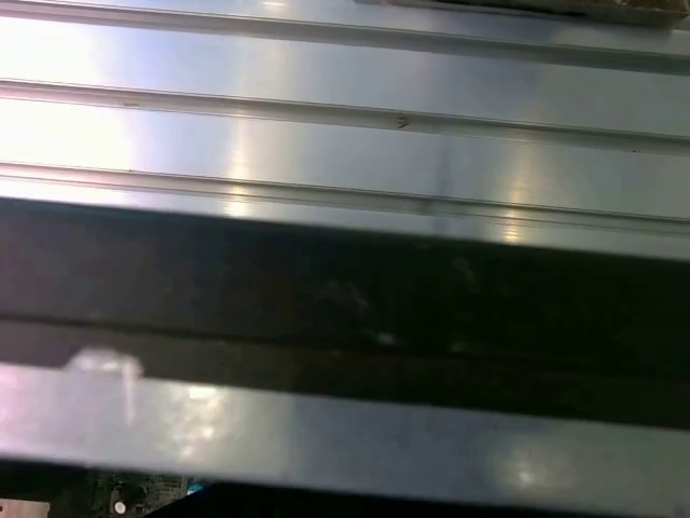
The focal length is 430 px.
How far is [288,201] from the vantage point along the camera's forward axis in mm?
212

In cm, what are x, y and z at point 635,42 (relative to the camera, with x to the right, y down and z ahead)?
(14.5, -10.9, 20.9)

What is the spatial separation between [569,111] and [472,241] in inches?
3.13

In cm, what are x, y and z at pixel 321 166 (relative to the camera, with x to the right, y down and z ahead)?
(-1.0, -4.8, 21.1)

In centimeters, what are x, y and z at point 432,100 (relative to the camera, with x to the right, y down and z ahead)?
(4.5, -8.0, 21.1)

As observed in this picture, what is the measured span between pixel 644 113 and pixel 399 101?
12.2cm

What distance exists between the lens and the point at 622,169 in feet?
0.693

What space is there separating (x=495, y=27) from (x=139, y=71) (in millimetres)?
176

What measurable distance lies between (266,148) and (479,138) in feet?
0.346

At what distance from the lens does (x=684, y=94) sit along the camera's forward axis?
8.27 inches

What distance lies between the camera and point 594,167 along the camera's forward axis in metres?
0.211

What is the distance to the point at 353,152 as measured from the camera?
8.31 inches

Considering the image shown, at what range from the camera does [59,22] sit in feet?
0.684

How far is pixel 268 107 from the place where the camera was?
0.694 feet

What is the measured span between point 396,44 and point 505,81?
0.057m

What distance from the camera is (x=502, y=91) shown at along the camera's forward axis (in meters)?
0.210

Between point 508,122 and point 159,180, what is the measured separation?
0.174 metres

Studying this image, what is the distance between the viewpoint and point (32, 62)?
0.208m
